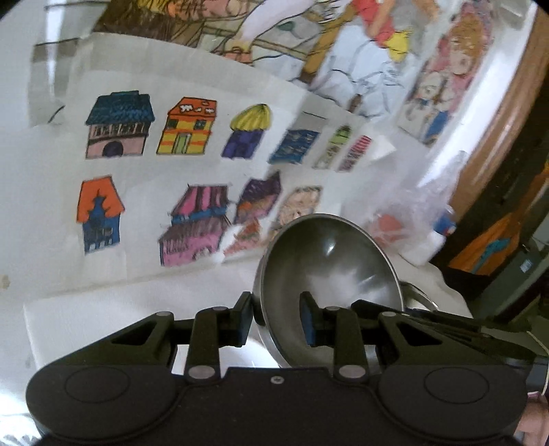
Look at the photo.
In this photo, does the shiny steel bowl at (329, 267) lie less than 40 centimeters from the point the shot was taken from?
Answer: yes
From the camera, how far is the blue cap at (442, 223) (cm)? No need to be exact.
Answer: I'd estimate 48 centimeters.
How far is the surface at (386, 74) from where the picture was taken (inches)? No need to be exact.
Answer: Maybe 9 inches.
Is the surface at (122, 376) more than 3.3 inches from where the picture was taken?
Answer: no
